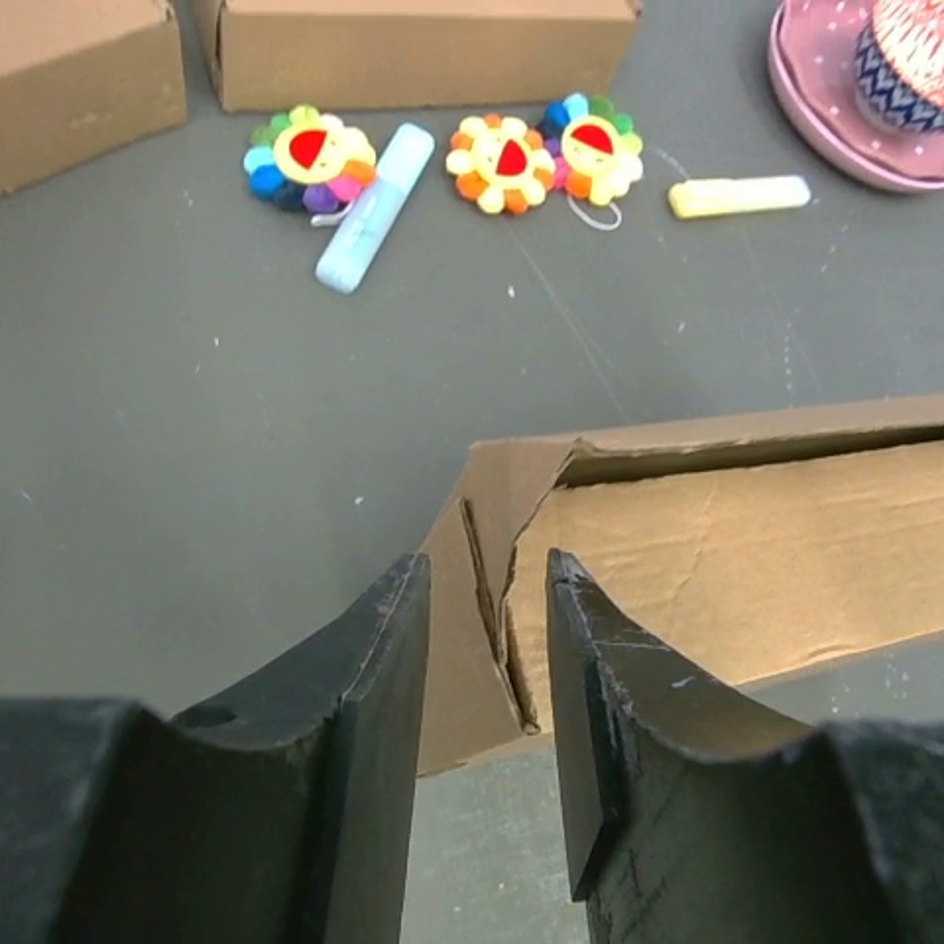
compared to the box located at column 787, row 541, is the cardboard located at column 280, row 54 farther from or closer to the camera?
farther
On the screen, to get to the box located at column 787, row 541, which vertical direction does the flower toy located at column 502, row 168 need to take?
down
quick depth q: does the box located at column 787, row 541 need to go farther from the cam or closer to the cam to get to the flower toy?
farther
